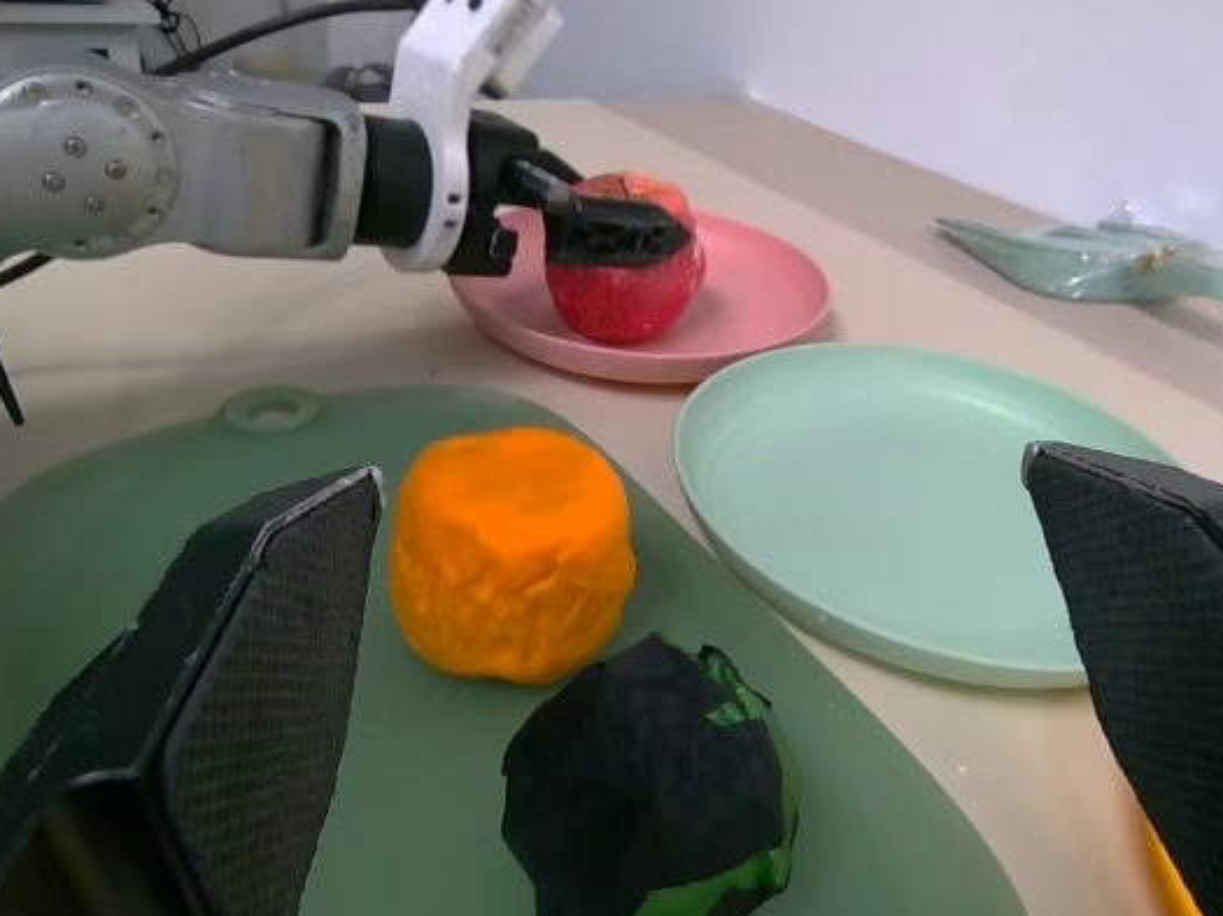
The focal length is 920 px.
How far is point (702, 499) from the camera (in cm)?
33.0
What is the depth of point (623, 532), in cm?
24.8
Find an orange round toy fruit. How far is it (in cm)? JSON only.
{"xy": [513, 562], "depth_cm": 22.5}
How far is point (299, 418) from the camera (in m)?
0.354
